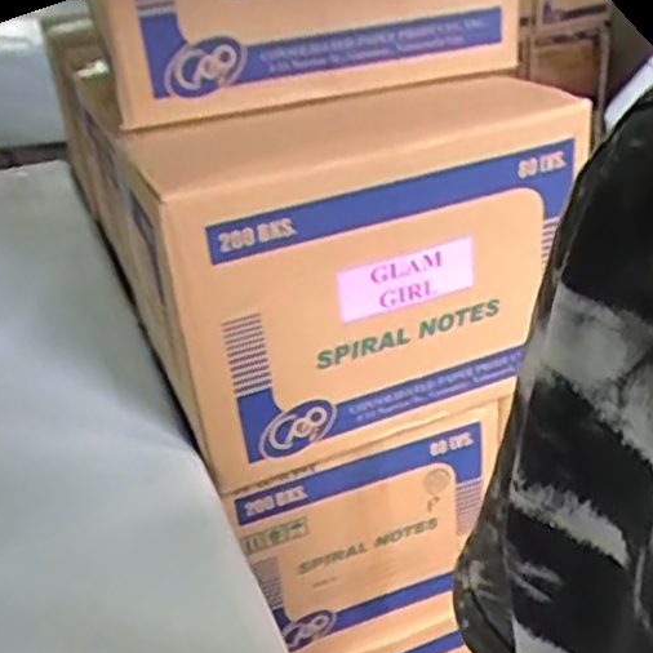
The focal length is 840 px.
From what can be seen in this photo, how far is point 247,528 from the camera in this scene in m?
0.856

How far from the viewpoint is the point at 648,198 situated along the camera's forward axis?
0.226 meters

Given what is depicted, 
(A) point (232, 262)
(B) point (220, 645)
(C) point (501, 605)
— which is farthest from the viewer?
(A) point (232, 262)

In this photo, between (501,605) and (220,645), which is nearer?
(501,605)

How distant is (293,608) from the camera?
0.926m

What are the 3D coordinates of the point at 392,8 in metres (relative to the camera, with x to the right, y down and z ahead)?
(0.064, -0.306, 0.821)

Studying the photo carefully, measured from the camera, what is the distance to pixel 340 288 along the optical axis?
0.745m

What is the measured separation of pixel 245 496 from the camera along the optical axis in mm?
834

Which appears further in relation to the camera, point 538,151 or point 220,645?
point 538,151

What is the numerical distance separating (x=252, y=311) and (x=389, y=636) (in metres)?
0.492

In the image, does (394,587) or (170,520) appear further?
(394,587)

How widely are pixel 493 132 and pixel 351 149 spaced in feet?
0.424

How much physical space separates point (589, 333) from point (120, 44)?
2.105 feet

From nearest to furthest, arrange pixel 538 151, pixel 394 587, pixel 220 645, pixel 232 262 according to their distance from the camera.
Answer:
1. pixel 220 645
2. pixel 232 262
3. pixel 538 151
4. pixel 394 587

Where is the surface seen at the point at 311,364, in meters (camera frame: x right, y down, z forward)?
(-0.013, 0.035, 0.770)

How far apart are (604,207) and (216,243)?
480mm

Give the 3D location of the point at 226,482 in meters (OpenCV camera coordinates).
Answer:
(-0.093, 0.145, 0.787)

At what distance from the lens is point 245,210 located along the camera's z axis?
0.692m

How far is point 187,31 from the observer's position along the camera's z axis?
759mm

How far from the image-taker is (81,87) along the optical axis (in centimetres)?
110.1

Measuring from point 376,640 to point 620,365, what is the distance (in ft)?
2.758

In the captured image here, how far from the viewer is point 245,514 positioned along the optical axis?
33.36 inches

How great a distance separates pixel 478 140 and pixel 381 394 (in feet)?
0.830
